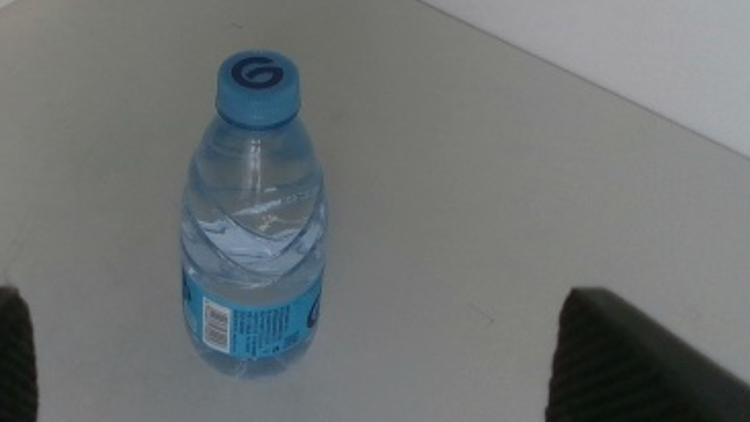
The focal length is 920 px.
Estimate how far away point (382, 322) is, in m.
0.482
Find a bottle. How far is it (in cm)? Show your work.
Position in the image: (257, 197)
Endpoints: (183, 214), (326, 214)
Size in the image = 326 - 183 = 143 px
Real size ≈ 6.1 cm
Distance from the camera = focal length · real size / size in the image = 920 · 6.1 / 143 = 39.2 cm
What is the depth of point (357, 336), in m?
0.476
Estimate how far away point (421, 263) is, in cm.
51.2
